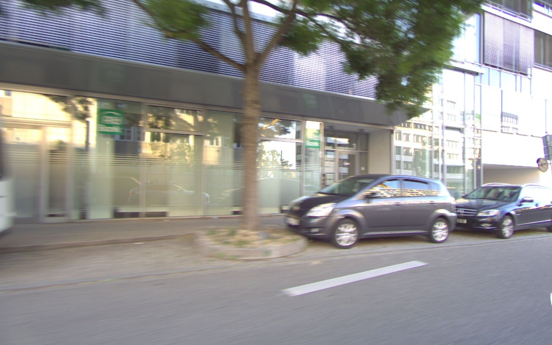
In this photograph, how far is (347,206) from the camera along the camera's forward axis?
6.17 m

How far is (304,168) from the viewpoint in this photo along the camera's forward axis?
38.5 feet

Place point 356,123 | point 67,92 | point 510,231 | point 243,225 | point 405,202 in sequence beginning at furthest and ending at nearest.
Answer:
point 356,123 > point 510,231 > point 67,92 > point 405,202 > point 243,225

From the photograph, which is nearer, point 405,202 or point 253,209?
point 253,209

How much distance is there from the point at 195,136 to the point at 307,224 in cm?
558

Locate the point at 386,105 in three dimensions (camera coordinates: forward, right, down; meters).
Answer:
(6.71, 2.49, -1.45)

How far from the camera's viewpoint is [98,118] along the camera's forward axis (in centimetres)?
865

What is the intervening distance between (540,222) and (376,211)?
6.32 meters

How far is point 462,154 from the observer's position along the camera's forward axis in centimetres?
1464

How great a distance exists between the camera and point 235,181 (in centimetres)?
1021

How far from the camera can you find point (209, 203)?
1006cm

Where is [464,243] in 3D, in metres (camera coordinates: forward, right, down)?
(7.18, 4.58, 1.66)

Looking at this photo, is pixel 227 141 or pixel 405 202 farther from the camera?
pixel 227 141

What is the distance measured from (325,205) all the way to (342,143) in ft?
34.6

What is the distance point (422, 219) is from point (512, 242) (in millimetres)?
2445

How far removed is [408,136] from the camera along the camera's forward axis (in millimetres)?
14869

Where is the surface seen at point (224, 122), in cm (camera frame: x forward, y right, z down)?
(1043, -182, -169)

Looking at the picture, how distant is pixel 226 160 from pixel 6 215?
6047mm

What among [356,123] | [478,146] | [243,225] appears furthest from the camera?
[478,146]

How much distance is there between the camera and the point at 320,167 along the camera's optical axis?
11.5m

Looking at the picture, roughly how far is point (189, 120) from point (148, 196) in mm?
2702

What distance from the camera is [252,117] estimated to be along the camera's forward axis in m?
6.33

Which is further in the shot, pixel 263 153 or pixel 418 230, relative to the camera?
pixel 263 153
